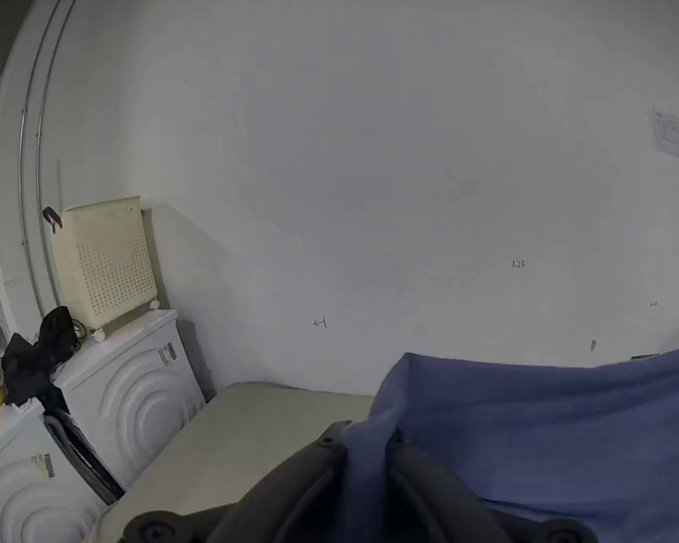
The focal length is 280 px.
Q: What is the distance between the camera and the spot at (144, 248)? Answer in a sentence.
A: The range from the camera to the spot at (144, 248) is 1.020 m.
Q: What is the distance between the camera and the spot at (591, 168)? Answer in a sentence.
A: The range from the camera to the spot at (591, 168) is 0.572 m.
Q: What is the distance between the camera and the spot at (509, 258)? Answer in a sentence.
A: The range from the camera to the spot at (509, 258) is 0.717 m.
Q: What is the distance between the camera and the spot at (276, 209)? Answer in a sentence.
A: The range from the camera to the spot at (276, 209) is 0.893 m.
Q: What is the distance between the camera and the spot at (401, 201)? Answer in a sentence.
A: The range from the camera to the spot at (401, 201) is 0.776 m.
